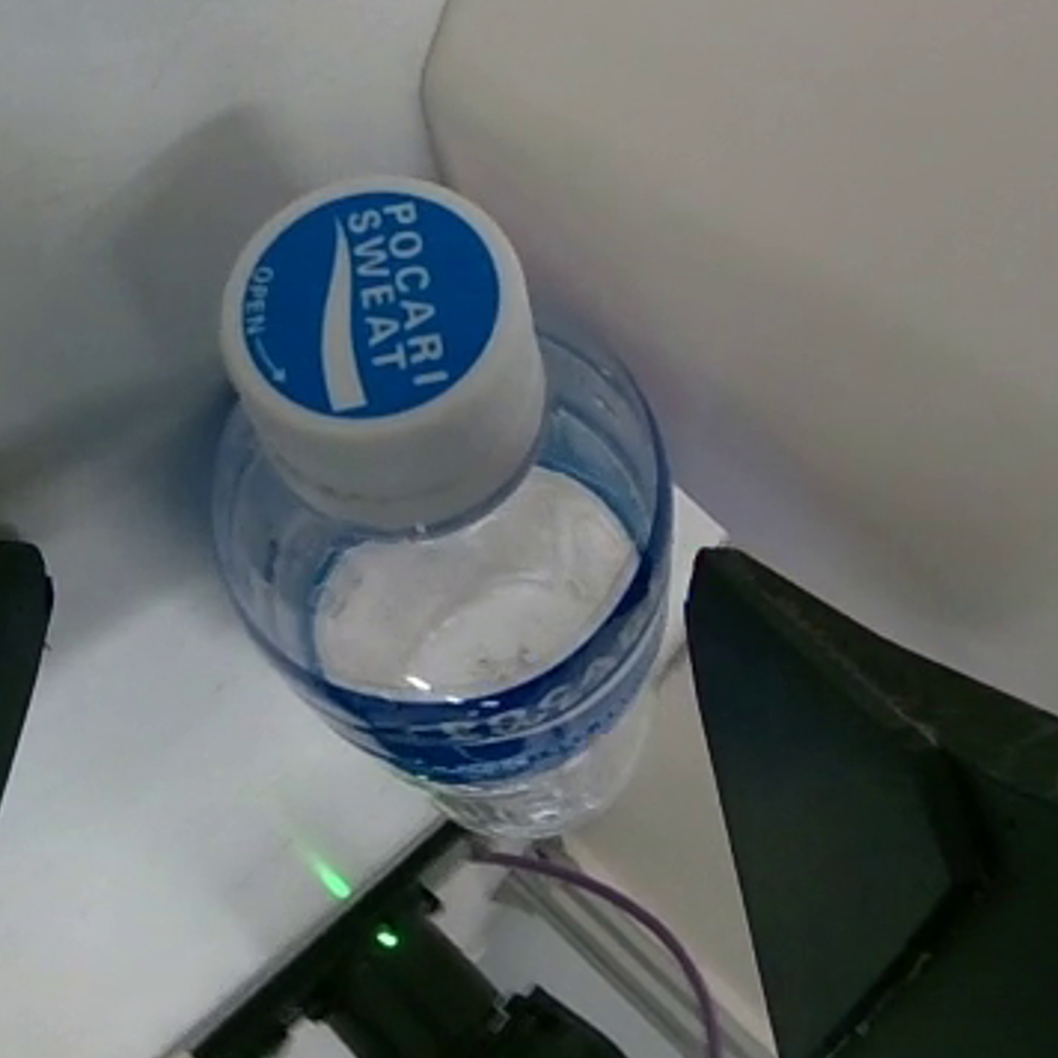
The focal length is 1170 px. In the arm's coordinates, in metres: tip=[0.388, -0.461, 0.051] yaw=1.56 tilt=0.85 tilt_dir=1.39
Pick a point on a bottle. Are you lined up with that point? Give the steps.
Bottle: pixel (444, 491)
Going straight down, the gripper lands at: (357, 567)
Error right in the image ≈ 0.002 m
Error up in the image ≈ 0.033 m
Image right, in the arm's axes = (cos(yaw), sin(yaw)) = (cos(1.56), sin(1.56)) = (0.011, 1.000)
Image up, in the arm's axes = (-sin(yaw), cos(yaw)) = (-1.000, 0.011)
Move = error right * image right + error up * image up = 0.002 * (0.011, 1.000) + 0.033 * (-1.000, 0.011) = (-0.033, 0.002) m
Target = tip + move = (0.388, -0.461) + (-0.033, 0.002) = (0.355, -0.459) m
Length of the move = sqrt((-0.033)^2 + 0.002^2) = 0.033 m
Lined up (within 0.02 m)? 0.033 >= 0.02, so no
